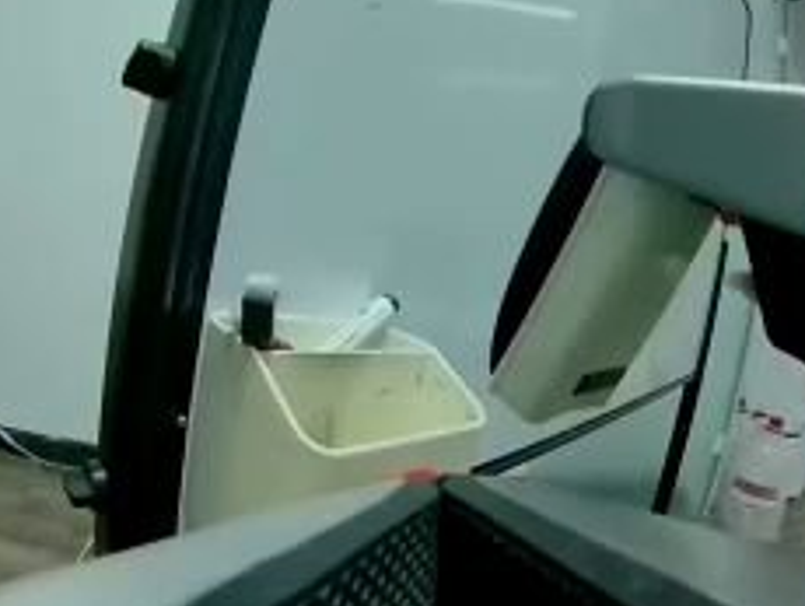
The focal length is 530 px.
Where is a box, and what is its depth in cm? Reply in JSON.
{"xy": [337, 387], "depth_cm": 25.2}
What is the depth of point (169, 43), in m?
0.222
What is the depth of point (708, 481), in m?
2.058
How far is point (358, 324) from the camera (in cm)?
31.2
